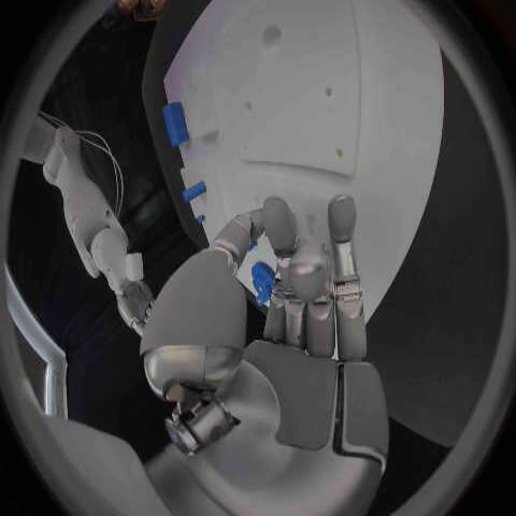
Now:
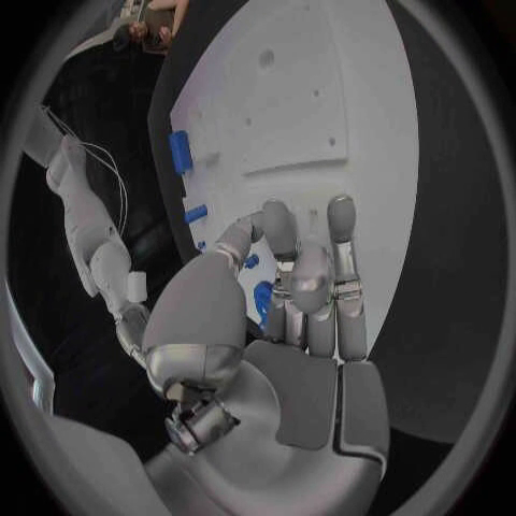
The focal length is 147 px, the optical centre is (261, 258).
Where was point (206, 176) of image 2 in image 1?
[205, 154]
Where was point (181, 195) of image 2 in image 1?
[179, 165]
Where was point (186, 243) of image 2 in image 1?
[186, 212]
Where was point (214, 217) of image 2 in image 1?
[213, 196]
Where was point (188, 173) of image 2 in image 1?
[185, 145]
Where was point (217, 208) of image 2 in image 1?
[217, 186]
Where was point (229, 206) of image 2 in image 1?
[229, 188]
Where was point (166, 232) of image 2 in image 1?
[166, 197]
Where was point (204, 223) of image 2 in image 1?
[204, 200]
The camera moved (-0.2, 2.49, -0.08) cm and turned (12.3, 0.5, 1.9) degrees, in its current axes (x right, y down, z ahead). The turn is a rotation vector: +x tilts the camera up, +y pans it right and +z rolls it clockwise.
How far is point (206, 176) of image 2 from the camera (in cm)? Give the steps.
Same point in image 1: (205, 154)
Lens distortion: too large to triangulate
Depth by eye ≈ 20.4 cm
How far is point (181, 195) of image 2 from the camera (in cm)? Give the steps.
Same point in image 1: (179, 165)
Lens distortion: too large to triangulate
Depth by eye ≈ 33.2 cm
